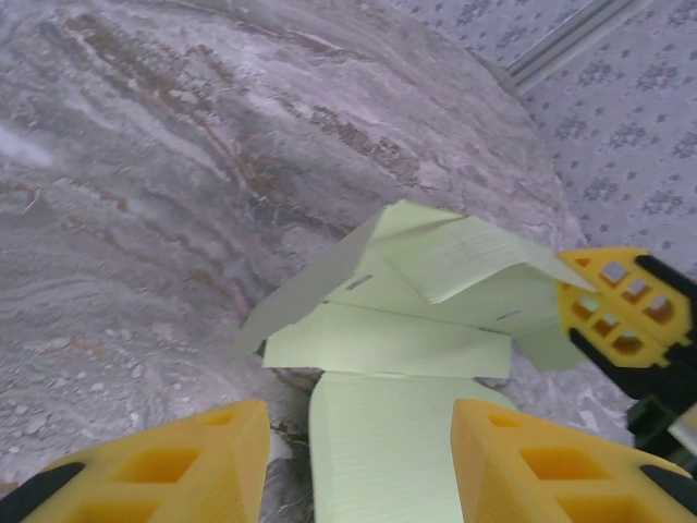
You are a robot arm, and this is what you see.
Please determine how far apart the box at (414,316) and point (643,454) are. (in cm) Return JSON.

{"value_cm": 24}

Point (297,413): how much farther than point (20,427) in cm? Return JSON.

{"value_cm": 7}

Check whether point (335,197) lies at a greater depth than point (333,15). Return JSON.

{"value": false}

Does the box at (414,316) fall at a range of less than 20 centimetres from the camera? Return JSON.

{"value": false}

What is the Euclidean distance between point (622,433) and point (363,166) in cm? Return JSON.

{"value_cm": 41}

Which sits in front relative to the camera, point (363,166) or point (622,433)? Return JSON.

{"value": "point (363,166)"}

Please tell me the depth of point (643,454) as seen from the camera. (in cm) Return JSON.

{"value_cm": 7}

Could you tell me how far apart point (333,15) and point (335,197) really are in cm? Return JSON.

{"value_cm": 21}

